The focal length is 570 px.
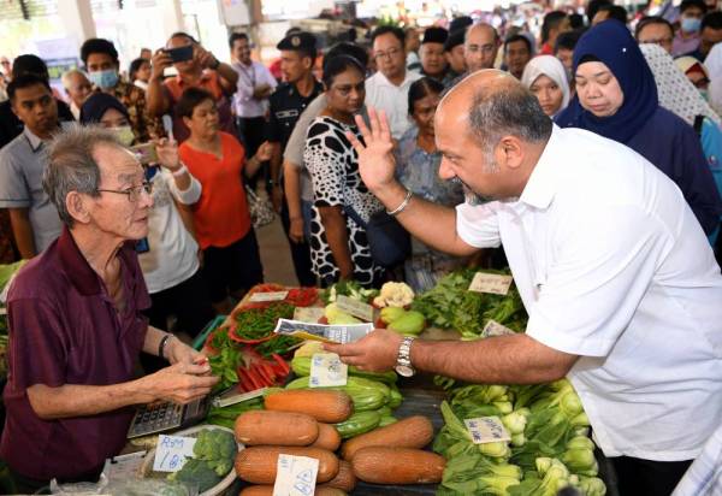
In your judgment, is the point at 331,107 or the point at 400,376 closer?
the point at 400,376

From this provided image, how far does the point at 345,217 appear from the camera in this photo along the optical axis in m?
3.56

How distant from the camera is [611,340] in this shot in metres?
1.55

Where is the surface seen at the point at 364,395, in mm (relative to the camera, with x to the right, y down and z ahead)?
(11, 516, 1998)

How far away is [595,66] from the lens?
9.40ft

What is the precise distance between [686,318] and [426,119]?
2.13 meters

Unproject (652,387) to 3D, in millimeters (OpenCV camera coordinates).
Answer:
(893, 426, 1749)

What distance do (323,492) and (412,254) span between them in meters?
1.97

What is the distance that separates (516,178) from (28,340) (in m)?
1.62

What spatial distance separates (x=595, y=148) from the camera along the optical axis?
1638mm

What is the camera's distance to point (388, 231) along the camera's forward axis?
3.34 m

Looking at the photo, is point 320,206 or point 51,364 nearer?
point 51,364

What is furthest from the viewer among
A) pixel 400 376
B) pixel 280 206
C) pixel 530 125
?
pixel 280 206

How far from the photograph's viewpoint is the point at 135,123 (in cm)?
528

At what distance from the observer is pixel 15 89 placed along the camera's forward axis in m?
3.81

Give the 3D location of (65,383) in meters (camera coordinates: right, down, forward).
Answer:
(-1.00, 0.46, 1.94)

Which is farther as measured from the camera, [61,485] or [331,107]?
[331,107]

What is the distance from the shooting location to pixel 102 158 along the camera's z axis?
2027 mm

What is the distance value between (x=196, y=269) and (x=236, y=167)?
840 millimetres

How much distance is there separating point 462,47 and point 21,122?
4336 millimetres

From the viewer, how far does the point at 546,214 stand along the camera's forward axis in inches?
65.4

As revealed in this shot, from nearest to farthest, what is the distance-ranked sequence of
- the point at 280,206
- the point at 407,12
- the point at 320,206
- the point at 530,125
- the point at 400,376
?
the point at 530,125, the point at 400,376, the point at 320,206, the point at 280,206, the point at 407,12

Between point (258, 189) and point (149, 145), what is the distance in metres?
5.65
